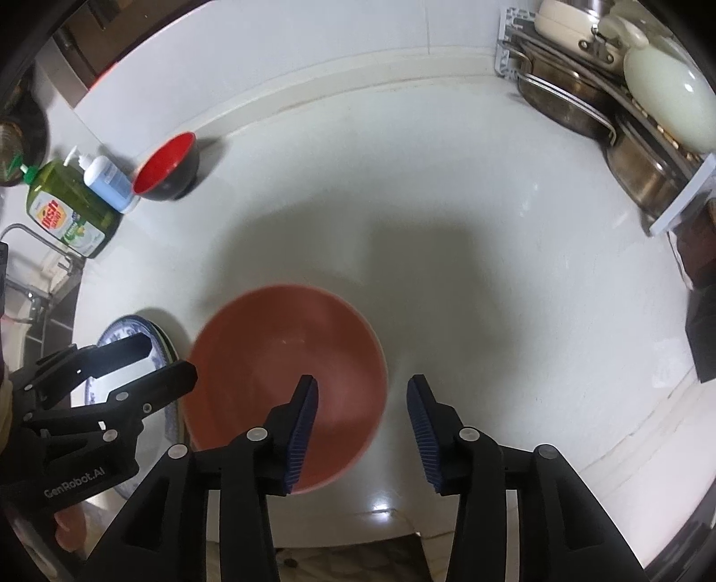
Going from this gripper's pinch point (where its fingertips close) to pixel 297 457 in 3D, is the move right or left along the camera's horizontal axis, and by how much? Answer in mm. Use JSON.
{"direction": "left", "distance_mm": 21}

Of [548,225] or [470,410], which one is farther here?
[548,225]

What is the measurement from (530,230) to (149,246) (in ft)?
1.54

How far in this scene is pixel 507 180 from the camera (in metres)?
0.24

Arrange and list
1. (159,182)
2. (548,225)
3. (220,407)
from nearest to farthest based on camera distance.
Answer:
1. (220,407)
2. (548,225)
3. (159,182)

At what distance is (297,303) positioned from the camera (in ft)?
0.58

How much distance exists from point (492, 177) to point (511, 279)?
12.0 cm

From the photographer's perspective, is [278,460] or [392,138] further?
[392,138]

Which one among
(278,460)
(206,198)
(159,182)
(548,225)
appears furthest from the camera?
(206,198)

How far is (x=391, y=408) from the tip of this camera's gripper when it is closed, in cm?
7.5

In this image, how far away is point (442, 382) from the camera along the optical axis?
0.19 meters

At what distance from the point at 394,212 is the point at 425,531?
0.27 metres

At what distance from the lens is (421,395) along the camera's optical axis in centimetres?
9.5

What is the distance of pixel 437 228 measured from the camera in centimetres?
23.4

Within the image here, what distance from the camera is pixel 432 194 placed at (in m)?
0.25

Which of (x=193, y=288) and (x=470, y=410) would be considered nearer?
(x=470, y=410)

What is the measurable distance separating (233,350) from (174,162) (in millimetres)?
348

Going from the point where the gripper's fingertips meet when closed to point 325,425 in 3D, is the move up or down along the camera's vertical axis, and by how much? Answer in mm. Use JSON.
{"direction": "down", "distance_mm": 46}

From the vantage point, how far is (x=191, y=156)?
27.0cm

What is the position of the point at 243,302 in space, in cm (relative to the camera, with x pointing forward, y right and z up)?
(17.1, -7.8, 0.4)

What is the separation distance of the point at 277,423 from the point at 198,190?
0.37 meters

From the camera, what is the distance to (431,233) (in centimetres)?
23.3

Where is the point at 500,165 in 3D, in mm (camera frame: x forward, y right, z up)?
(251, 155, 160)

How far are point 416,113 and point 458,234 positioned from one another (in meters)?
0.21

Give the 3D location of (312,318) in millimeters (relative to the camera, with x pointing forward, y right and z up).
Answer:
(183, -33, -6)

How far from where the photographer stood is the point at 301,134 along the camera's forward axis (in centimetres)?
31.4

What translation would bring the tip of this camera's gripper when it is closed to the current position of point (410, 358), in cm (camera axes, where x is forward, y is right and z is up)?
(7.2, 3.5, 0.0)
